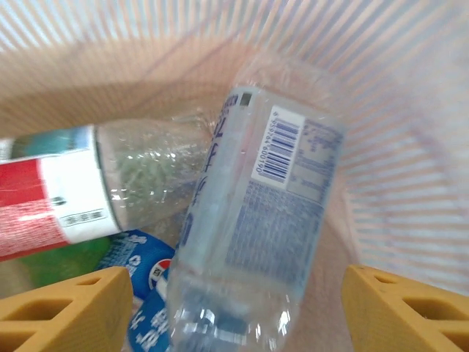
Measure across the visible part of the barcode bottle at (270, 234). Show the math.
Physical span ~ 5.5 cm
Edge pixels: (188, 211), (316, 248)
Span in pixels = sqrt((316 - 188)**2 + (248 - 211)**2) = 133 px
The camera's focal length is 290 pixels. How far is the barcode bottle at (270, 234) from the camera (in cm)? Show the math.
Distance = focal length * physical span / span in pixels = 290 * 5.5 / 133 = 12.0 cm
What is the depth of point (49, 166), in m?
0.132
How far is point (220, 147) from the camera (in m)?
0.120
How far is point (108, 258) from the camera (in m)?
0.210
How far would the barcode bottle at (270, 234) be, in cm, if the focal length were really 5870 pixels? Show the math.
Distance = focal length * physical span / span in pixels = 5870 * 5.5 / 133 = 242.7 cm
